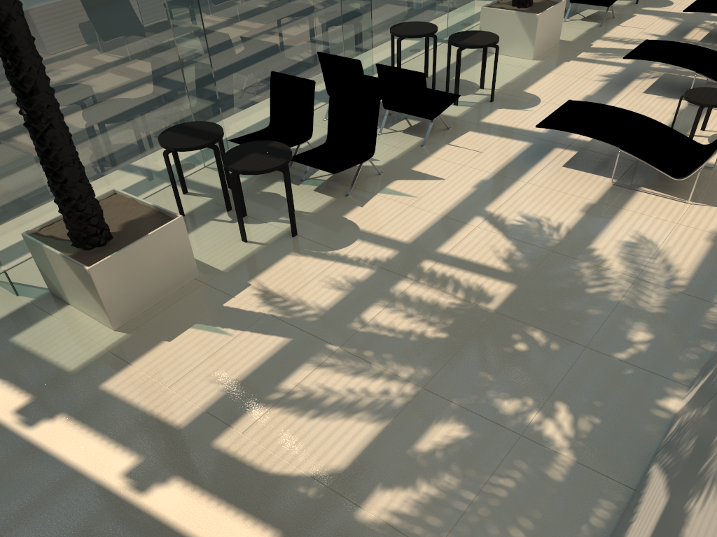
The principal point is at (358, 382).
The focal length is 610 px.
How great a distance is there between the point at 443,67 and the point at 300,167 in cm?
390

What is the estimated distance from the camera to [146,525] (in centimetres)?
391

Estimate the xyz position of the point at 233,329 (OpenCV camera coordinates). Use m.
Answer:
(-1.08, -0.45, 5.28)

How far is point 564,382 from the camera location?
4.64 meters

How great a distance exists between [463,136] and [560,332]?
3.93m

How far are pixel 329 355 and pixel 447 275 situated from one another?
1499 mm

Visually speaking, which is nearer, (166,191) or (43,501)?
(43,501)

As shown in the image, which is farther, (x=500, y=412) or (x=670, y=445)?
(x=500, y=412)

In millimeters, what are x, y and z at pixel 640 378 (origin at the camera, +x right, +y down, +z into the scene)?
(2137, -25, 4628)

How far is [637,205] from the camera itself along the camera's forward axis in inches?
253

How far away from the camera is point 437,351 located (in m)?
4.96

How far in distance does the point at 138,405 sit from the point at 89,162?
317 cm

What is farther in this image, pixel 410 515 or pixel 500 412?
pixel 500 412

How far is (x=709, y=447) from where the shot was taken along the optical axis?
2.89 m

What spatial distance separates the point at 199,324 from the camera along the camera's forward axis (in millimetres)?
5358

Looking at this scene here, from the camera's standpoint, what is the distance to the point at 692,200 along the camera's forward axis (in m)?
6.45

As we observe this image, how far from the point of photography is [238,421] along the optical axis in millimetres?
4513

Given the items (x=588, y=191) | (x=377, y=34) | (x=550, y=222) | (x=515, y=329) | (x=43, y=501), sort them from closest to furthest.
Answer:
1. (x=43, y=501)
2. (x=515, y=329)
3. (x=550, y=222)
4. (x=588, y=191)
5. (x=377, y=34)

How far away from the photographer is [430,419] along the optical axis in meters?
4.44

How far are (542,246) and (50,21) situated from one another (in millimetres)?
4990

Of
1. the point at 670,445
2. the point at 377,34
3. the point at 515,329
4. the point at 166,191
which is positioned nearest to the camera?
the point at 670,445

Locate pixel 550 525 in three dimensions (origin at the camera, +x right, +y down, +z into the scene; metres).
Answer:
(1.18, 0.89, 3.77)

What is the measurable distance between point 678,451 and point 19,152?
19.9 feet
